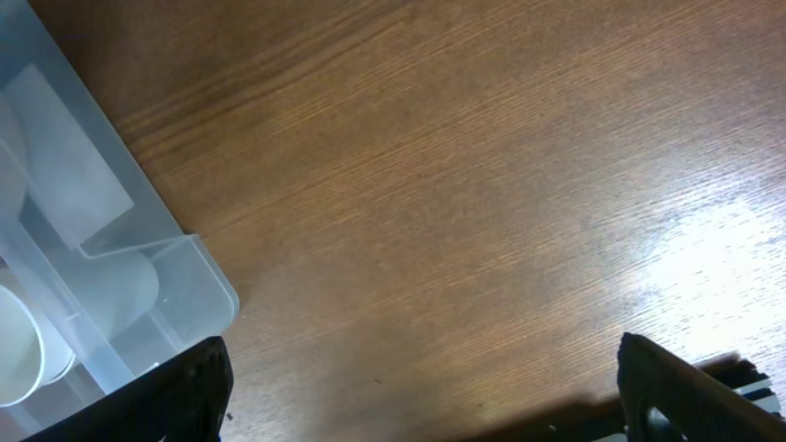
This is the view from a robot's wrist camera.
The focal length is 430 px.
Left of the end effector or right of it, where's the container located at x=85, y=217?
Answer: left
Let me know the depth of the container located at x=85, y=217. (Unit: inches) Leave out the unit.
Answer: 12.9
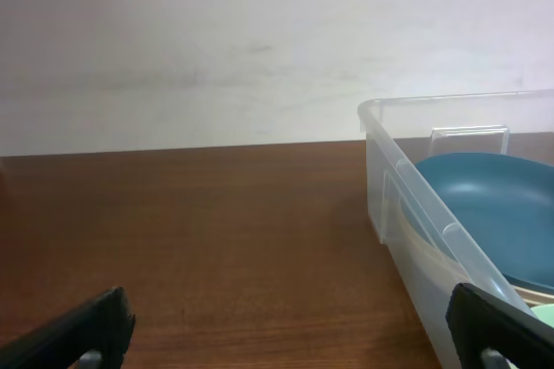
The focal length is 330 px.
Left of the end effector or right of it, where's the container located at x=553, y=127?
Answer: right
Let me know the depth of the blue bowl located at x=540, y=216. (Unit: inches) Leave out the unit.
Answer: 13.7
